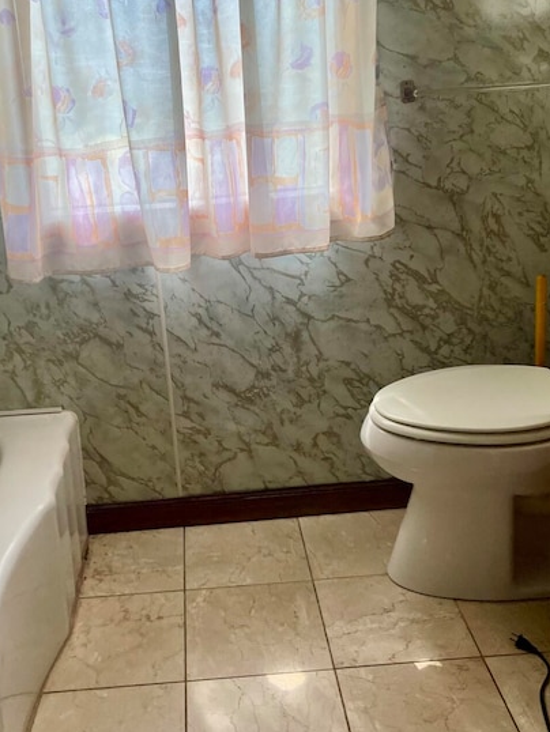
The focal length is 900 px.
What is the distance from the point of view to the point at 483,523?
212cm

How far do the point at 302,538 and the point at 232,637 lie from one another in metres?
0.45

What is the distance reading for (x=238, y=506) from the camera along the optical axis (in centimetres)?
253

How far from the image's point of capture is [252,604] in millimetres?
2196

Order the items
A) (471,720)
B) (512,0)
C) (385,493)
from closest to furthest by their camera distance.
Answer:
(471,720)
(512,0)
(385,493)

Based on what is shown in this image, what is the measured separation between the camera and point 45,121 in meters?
2.07

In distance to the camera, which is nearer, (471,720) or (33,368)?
(471,720)

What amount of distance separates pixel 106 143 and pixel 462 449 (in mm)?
1086

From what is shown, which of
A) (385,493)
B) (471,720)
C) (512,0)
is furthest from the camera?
(385,493)

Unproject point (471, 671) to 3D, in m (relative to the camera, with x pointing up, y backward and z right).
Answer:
(-0.65, -1.97, 0.42)

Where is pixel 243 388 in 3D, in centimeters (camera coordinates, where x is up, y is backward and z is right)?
(-6, -243, -9)

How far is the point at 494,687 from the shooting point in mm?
1920

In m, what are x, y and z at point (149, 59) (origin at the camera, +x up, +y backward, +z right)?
(0.71, -2.04, -0.29)

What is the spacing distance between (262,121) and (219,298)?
0.48 m

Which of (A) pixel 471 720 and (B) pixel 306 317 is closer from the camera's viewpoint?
(A) pixel 471 720

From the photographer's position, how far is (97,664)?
2.01 m

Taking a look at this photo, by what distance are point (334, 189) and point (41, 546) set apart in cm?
109

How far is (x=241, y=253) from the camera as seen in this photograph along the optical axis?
223 centimetres

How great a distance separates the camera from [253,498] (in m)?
2.53

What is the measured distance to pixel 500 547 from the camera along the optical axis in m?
2.14

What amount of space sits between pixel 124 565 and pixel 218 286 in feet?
2.54

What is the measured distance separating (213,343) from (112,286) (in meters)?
0.30
